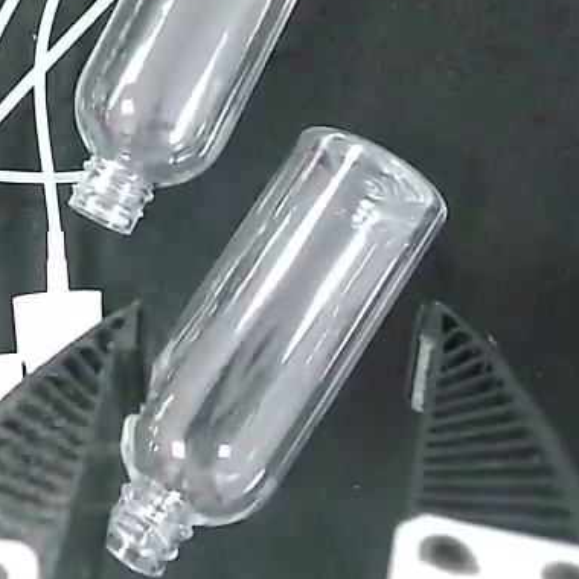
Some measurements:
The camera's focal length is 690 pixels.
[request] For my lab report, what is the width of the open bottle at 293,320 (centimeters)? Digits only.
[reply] 4.1
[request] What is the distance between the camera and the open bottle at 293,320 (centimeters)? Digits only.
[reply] 15.8
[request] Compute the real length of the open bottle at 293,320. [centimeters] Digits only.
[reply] 11.0
